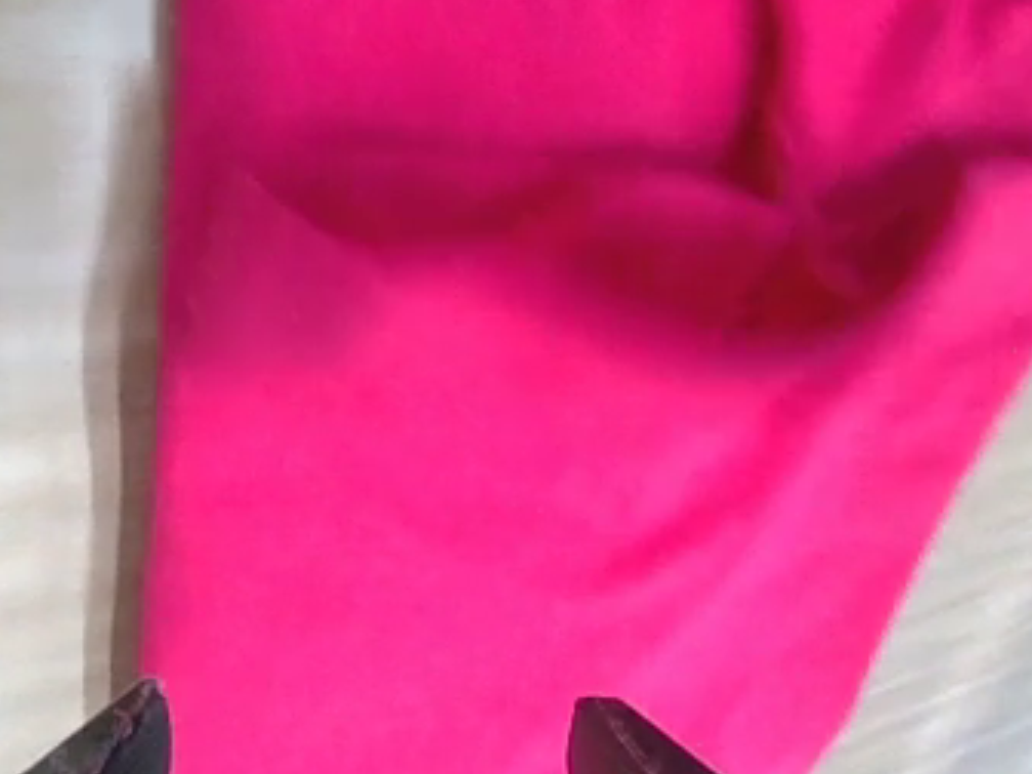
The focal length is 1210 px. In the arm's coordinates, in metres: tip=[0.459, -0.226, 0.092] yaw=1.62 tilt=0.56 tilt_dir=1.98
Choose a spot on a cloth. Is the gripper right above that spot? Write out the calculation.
Cloth: at (643, 204)
Spot straight below the gripper: (151, 420)
Offset right in the image ≈ 0.096 m
Offset up in the image ≈ 0.018 m
Image right, in the arm's axes = (cos(yaw), sin(yaw)) = (cos(1.62), sin(1.62)) = (-0.049, 0.999)
Image up, in the arm's axes = (-sin(yaw), cos(yaw)) = (-0.999, -0.049)
Move = offset right × image right + offset up × image up = 0.096 × (-0.049, 0.999) + 0.018 × (-0.999, -0.049) = (-0.023, 0.095) m
Target = tip + move = (0.459, -0.226) + (-0.023, 0.095) = (0.436, -0.131) m
Length of the move = √((-0.023)² + 0.095²) = 0.098 m
Lined up (within 0.02 m)? 0.098 ≥ 0.02, so no
